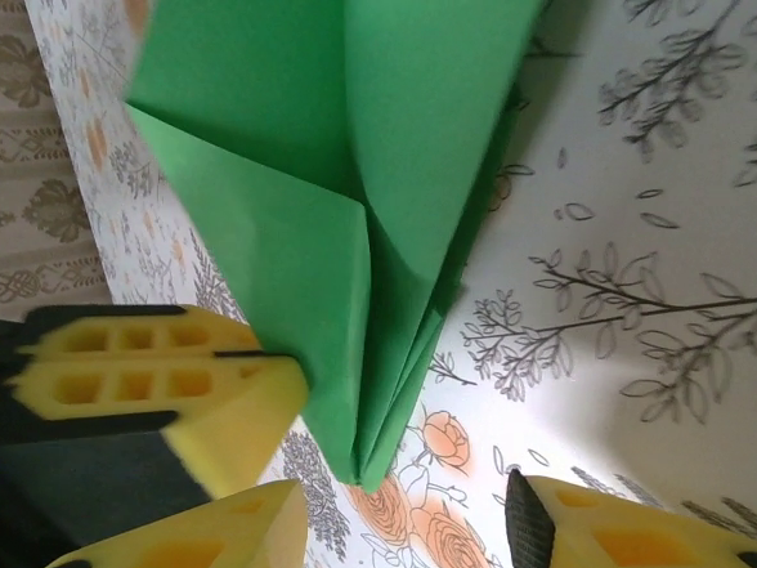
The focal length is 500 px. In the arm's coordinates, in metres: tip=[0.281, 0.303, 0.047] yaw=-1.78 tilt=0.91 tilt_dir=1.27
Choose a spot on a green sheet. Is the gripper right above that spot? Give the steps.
Green sheet: at (318, 134)
Going straight down, the gripper lands at: (528, 432)
Gap right in the picture ≈ -0.042 m
Gap up in the picture ≈ 0.063 m
Picture right, in the arm's axes = (cos(yaw), sin(yaw)) = (cos(-1.78), sin(-1.78)) = (-0.208, -0.978)
Picture up, in the arm's axes = (-sin(yaw), cos(yaw)) = (0.978, -0.208)
Move = gap right · picture right + gap up · picture up = -0.042 · (-0.208, -0.978) + 0.063 · (0.978, -0.208) = (0.070, 0.028) m
New position = tip + move = (0.281, 0.303) + (0.070, 0.028) = (0.351, 0.331) m
Length of the move = √(0.070² + 0.028²) = 0.075 m
Lined up (within 0.02 m)? 0.075 ≥ 0.02, so no
